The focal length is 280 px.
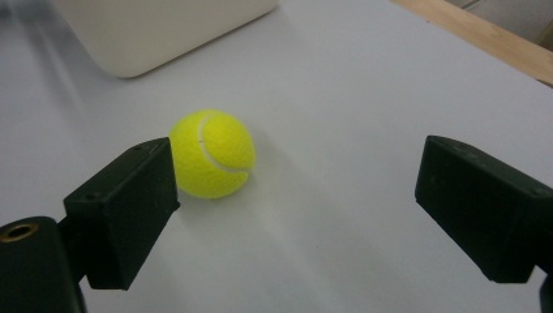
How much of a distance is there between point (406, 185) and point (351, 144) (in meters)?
0.059

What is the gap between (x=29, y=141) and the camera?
0.268 m

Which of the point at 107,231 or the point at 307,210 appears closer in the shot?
the point at 107,231

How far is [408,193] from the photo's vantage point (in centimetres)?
23.3

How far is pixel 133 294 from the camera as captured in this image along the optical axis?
19.5 centimetres

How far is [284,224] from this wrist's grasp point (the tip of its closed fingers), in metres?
0.117

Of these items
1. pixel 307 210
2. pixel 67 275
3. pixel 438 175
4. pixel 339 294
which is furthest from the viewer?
pixel 307 210

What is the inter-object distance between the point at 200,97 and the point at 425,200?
0.251m

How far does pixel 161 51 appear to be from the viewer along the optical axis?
29.9 centimetres

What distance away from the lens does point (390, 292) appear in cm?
19.2

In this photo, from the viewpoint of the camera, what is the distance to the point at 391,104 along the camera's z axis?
28.6 centimetres

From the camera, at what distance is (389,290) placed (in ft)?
0.634

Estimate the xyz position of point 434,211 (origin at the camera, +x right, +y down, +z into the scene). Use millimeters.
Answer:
(51, 18, 91)

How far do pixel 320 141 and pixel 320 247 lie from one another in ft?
0.318

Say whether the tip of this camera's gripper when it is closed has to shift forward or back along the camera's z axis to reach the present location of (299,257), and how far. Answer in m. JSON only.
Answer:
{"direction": "forward", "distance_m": 0.094}

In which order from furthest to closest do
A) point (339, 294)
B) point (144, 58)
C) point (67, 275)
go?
point (144, 58) > point (339, 294) > point (67, 275)

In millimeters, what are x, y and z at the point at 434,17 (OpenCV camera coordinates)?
(220, -192, 390)

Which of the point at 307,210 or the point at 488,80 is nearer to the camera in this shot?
the point at 307,210

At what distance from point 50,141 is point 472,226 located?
1.086ft

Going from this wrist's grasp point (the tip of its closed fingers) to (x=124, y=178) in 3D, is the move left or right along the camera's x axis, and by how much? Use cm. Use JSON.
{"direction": "left", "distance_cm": 4.7}

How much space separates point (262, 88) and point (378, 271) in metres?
0.204

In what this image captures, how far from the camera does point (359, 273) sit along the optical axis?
0.654 feet

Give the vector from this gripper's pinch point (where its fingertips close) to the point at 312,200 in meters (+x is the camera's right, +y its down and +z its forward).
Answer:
(0.021, 0.029, 0.118)

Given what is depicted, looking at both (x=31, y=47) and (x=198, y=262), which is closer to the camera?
(x=198, y=262)

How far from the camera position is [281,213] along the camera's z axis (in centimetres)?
22.5

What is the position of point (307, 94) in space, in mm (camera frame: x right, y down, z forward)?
(32, -64, 296)

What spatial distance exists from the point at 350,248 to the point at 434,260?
6.1 centimetres
